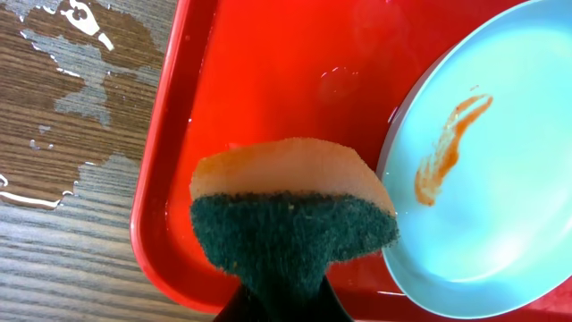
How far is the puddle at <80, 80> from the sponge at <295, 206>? 113 mm
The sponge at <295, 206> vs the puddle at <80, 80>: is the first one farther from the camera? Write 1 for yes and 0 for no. 0
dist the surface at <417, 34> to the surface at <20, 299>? About 232 mm.
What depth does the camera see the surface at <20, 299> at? 138 mm or so.
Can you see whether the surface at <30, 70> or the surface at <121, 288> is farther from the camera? The surface at <121, 288> lies farther out.
